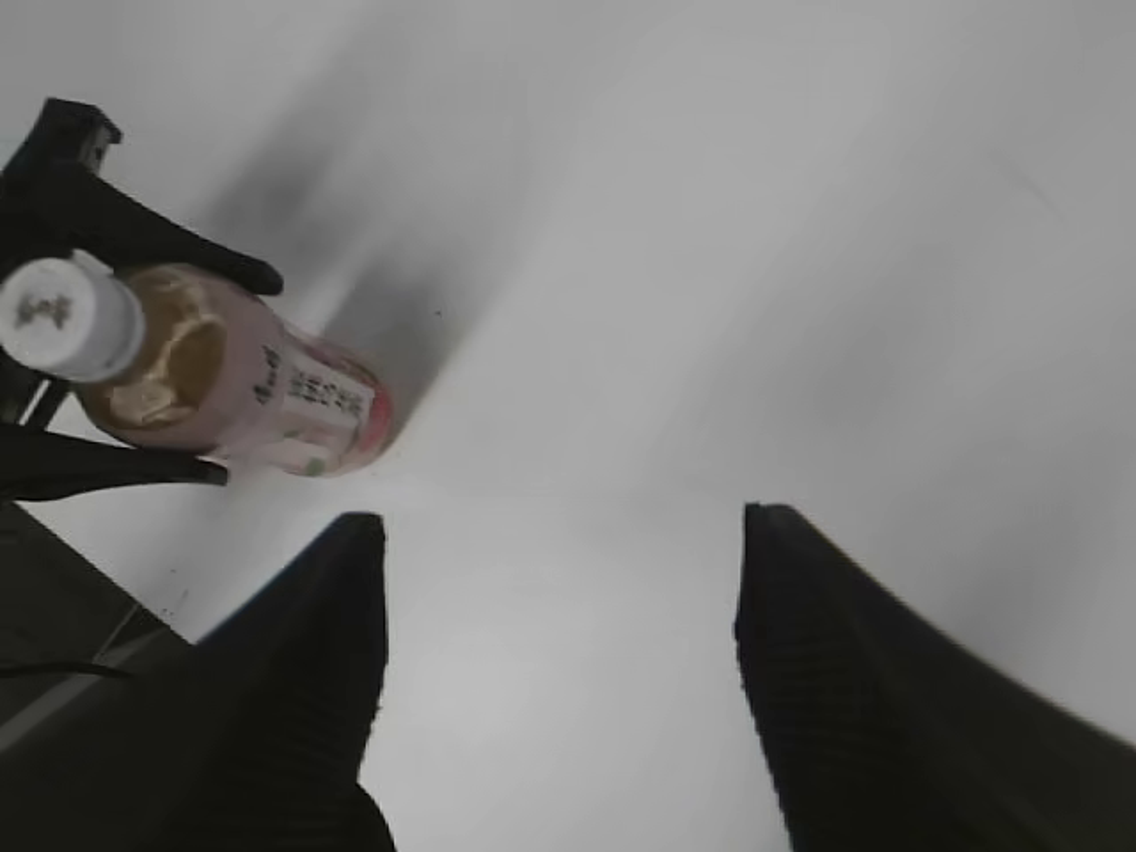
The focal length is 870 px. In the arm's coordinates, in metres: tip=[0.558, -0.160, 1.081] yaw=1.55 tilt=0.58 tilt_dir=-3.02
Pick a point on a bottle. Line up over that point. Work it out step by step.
Bottle: pixel (251, 380)
Going straight down, the gripper lands at: (608, 537)
Error right in the picture ~ -0.112 m
Error up in the picture ~ 0.054 m
Picture right, in the arm's axes = (cos(yaw), sin(yaw)) = (cos(1.55), sin(1.55)) = (0.021, 1.000)
Picture up, in the arm's axes = (-sin(yaw), cos(yaw)) = (-1.000, 0.021)
Move = error right * picture right + error up * picture up = -0.112 * (0.021, 1.000) + 0.054 * (-1.000, 0.021) = (-0.056, -0.111) m
New position = tip + move = (0.558, -0.160) + (-0.056, -0.111) = (0.502, -0.271) m
Distance to move = sqrt((-0.056)**2 + (-0.111)**2) = 0.124 m
Lined up to begin with (within 0.02 m)? 0.124 >= 0.02, so no
